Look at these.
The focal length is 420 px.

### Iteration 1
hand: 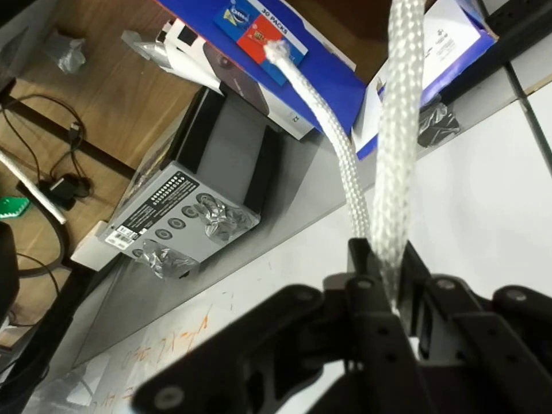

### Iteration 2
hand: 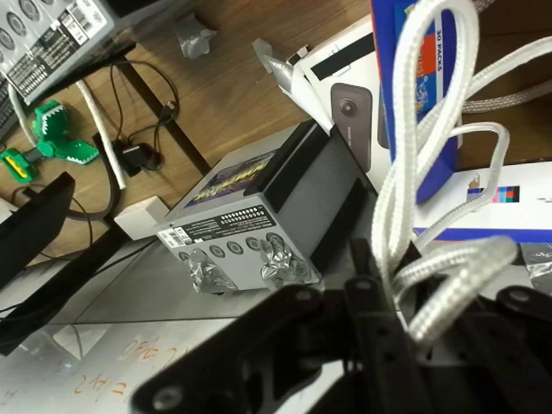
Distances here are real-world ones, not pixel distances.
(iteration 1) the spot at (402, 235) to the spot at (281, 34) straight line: 12.0in.
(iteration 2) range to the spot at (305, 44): 22.2in.
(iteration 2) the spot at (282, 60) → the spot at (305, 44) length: 1.8in.
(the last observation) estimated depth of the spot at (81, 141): 37.2in.
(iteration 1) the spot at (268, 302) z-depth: 4.6in.
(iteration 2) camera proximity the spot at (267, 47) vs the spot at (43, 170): The spot at (267, 47).
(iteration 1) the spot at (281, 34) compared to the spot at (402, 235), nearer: The spot at (402, 235).
